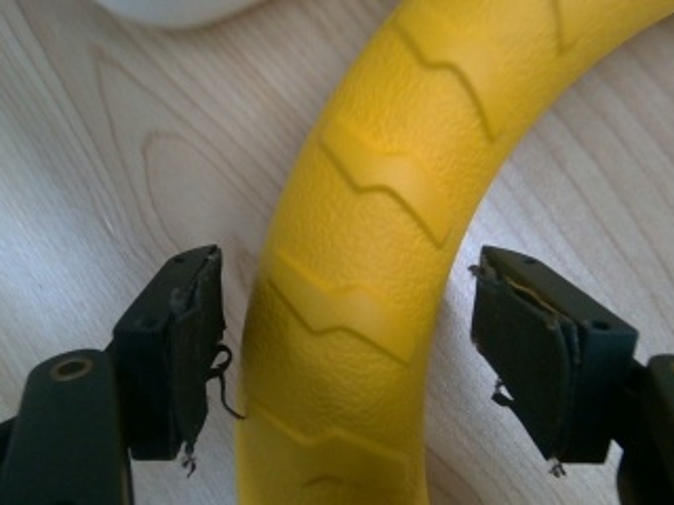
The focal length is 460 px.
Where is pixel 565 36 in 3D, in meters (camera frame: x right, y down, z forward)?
(0.045, -0.043, 0.093)

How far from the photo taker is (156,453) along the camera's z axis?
0.068 m

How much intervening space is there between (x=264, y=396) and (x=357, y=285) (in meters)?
0.029

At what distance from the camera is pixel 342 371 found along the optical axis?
3.31 inches

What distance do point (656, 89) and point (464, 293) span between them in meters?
0.078

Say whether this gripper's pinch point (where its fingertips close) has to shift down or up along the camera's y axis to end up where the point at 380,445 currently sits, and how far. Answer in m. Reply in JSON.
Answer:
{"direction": "down", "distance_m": 0.029}

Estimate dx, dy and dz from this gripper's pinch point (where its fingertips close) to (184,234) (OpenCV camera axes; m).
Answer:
(-0.045, -0.011, 0.013)

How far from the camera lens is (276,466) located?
3.43 inches

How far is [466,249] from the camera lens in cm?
12.8

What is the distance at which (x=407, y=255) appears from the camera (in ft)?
0.283

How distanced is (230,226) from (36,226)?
0.185ft

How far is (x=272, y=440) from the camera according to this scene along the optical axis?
88 mm

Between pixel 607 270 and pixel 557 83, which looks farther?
pixel 607 270

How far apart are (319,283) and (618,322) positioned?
47mm

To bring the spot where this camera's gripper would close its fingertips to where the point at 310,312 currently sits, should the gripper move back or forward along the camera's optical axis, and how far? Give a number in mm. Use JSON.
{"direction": "back", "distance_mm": 27}

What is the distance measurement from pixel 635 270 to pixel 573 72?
0.198 ft

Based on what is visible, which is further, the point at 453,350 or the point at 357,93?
the point at 453,350

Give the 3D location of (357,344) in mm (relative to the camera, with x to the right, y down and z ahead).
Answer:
(4, 17, 84)

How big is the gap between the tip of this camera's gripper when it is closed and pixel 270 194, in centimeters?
3.4

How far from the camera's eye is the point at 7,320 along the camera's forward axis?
0.406 ft

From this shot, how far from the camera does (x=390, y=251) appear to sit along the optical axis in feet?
0.281

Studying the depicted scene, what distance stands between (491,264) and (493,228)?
0.038 metres

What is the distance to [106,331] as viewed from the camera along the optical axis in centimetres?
12.4

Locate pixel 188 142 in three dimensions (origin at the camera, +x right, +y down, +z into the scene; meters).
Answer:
(-0.042, -0.031, 0.128)

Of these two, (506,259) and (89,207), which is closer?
(506,259)
